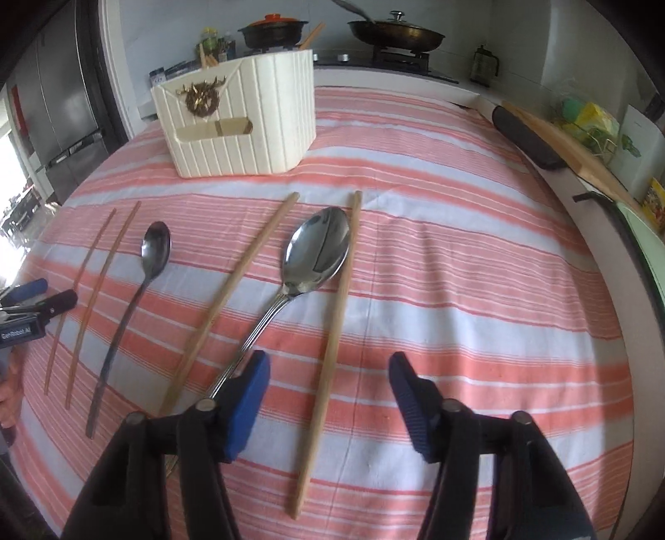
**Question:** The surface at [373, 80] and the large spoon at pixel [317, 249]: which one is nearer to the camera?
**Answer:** Going with the large spoon at pixel [317, 249].

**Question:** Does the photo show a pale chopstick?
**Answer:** Yes.

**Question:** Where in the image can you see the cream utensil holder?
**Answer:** [249, 124]

